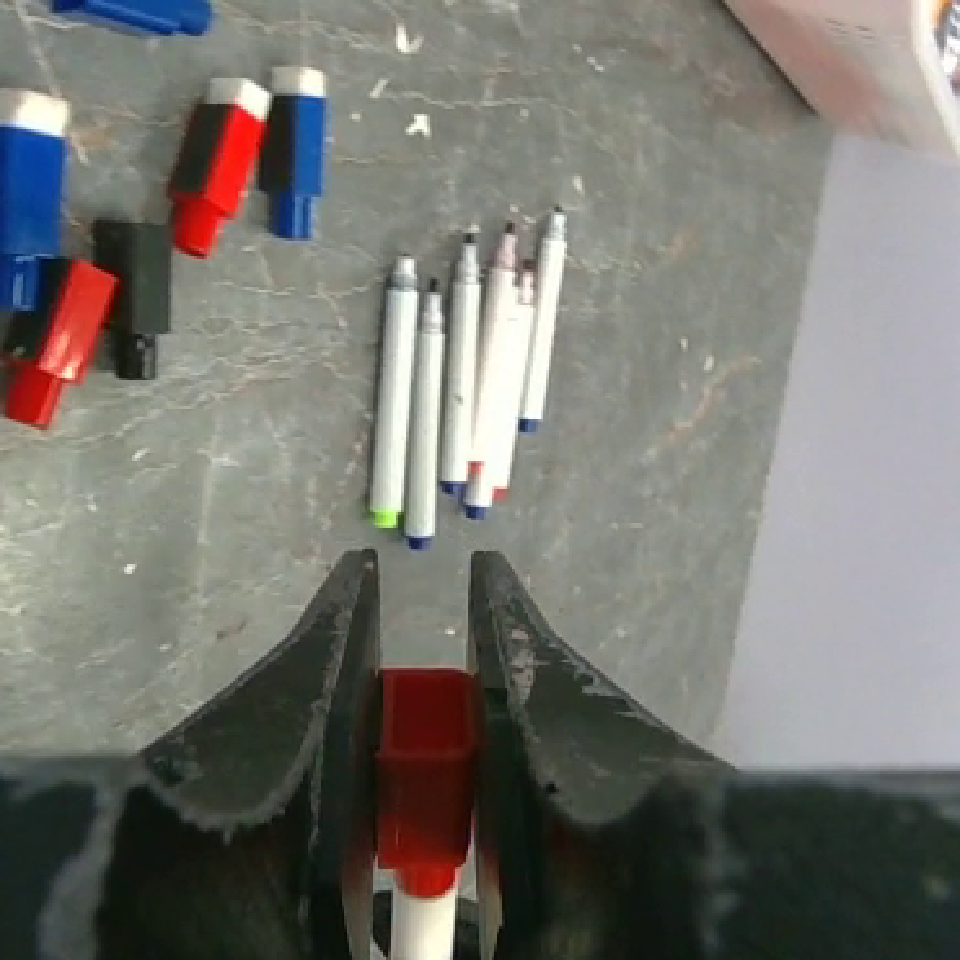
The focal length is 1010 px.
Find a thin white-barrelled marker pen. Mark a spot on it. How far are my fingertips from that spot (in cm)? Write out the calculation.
Where the fingertips would meet: at (424, 569), depth: about 14.9 cm
Thin white-barrelled marker pen: at (386, 498), depth: about 31.1 cm
Forward = object depth - fingertip depth = 31.1 - 14.9 = 16.2 cm
Right of the fingertips: about -1.4 cm
Down from the fingertips: about -0.1 cm
Straight-line distance = sqrt(forward^2 + right^2 + down^2) = sqrt(16.2^2 + (-1.4)^2 + (-0.1)^2) = 16.3 cm
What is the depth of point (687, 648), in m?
0.634
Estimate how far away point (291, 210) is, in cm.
25.0
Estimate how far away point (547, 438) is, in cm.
41.2
